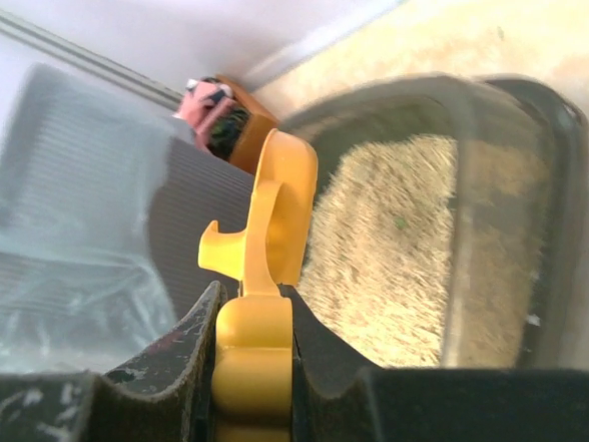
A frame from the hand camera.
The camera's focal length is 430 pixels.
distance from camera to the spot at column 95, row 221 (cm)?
Roughly 31.1 cm from the viewpoint.
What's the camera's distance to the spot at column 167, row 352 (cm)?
Close to 8.9 cm.
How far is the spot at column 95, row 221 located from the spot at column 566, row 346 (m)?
I get 0.314 m.
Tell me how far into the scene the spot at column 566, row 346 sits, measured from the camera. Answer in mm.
Its depth is about 249 mm.
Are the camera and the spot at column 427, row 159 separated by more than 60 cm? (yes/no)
No
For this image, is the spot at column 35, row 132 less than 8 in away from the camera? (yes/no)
No
